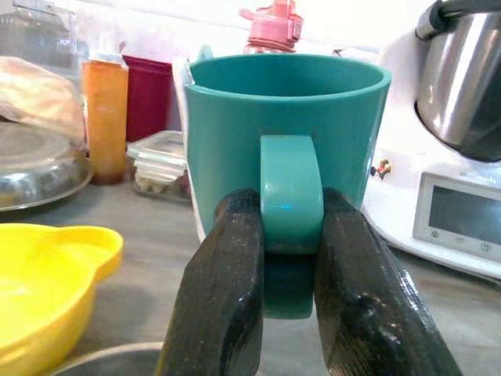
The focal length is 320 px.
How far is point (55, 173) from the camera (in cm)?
33.3
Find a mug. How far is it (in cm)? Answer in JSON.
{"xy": [282, 125], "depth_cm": 9.2}
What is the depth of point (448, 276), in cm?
35.2
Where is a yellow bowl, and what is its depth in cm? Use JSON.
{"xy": [52, 266], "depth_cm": 21.3}
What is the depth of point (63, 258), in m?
0.21
